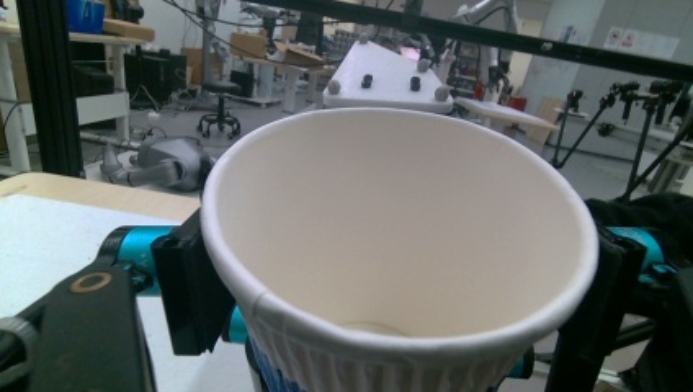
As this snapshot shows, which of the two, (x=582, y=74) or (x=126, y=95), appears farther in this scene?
(x=582, y=74)

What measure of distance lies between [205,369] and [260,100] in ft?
12.722

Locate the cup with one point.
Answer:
(393, 245)

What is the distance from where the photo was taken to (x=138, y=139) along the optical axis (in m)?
2.437

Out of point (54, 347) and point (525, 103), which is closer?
point (54, 347)

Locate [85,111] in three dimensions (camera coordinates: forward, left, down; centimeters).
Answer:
(197.0, 146.1, -47.1)

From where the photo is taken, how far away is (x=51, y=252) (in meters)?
0.373

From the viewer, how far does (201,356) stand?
0.940 ft

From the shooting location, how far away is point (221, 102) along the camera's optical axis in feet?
10.255

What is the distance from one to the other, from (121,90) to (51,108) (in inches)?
56.93

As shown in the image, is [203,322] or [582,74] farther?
[582,74]

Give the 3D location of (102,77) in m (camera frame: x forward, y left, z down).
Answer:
(2.373, 1.651, -0.799)

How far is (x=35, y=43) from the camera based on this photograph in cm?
100.4

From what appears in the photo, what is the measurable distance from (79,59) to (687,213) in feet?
10.600

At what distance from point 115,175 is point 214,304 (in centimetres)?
198.2

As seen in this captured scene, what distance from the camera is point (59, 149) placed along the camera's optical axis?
44.03 inches

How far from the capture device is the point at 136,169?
69.65 inches

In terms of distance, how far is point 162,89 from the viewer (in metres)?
3.341
